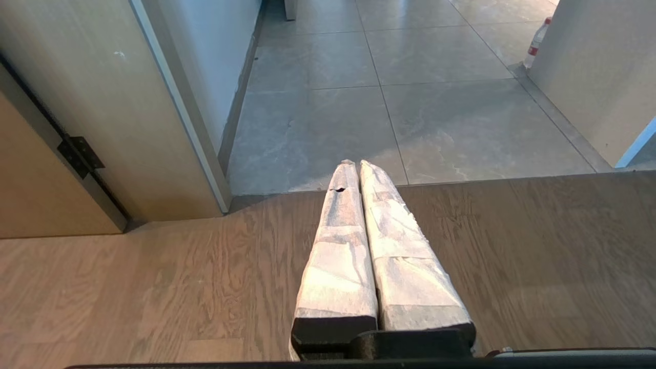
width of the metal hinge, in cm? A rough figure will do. 6
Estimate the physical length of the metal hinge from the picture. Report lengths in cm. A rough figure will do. 9
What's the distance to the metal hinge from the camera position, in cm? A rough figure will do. 77
